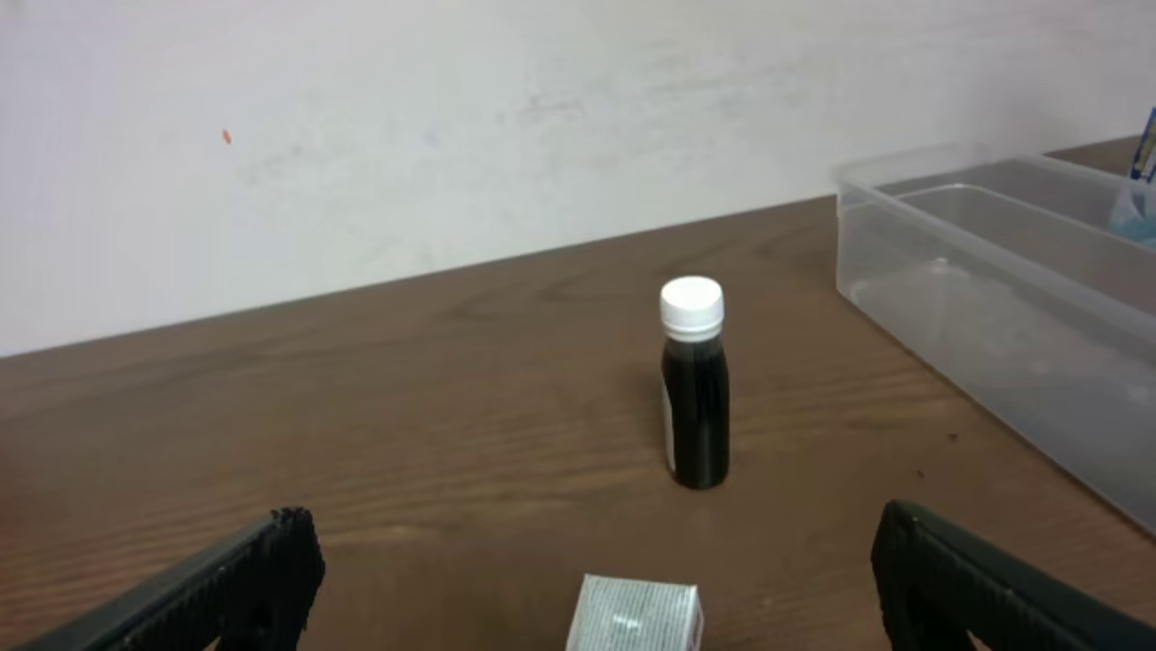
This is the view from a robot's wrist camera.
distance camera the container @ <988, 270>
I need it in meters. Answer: 0.310 m.
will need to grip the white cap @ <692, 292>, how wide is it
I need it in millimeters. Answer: 29 mm.
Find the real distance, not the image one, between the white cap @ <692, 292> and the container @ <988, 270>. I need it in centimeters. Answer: 16.8 cm.
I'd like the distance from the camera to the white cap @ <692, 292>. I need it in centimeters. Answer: 28.0 cm.
